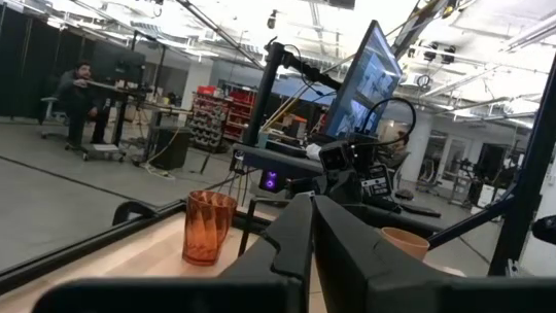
What's the camera depth reading for pixel x=519, y=312?
By my estimate, pixel x=519, y=312 is 4 cm from the camera.
Give a pixel on any table, and its distance along the optical axis in cm. It may not be in the frame, in which case answer 'missing'.
x=106, y=87, 442 cm
How far is pixel x=165, y=89 to pixel x=432, y=124?
distance from pixel x=165, y=89 to pixel x=432, y=124 is roughly 453 cm
